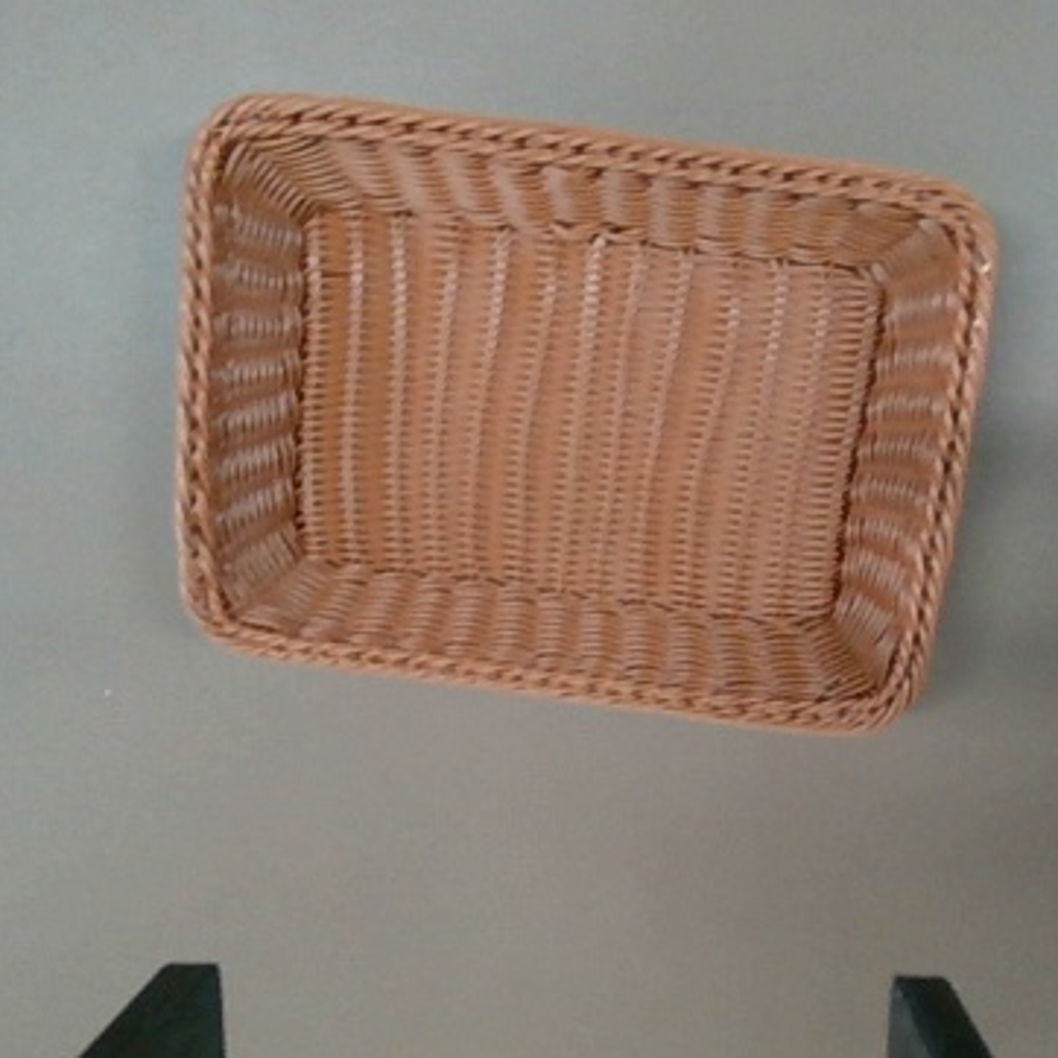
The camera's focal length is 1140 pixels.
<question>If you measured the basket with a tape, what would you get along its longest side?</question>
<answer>34.3 centimeters</answer>
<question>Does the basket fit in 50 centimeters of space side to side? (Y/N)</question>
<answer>Y</answer>
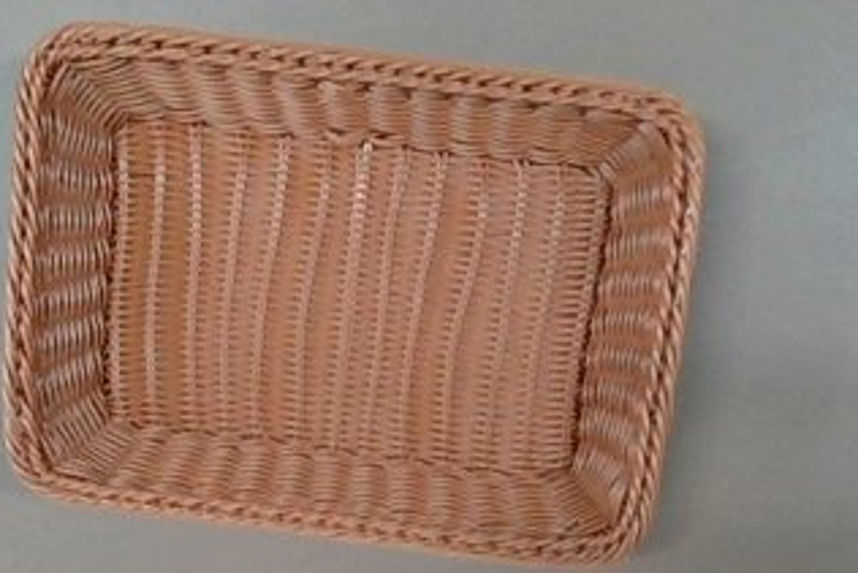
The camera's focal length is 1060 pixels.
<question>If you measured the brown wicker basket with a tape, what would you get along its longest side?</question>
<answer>34.3 centimeters</answer>
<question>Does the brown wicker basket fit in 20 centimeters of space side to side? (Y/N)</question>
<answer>N</answer>
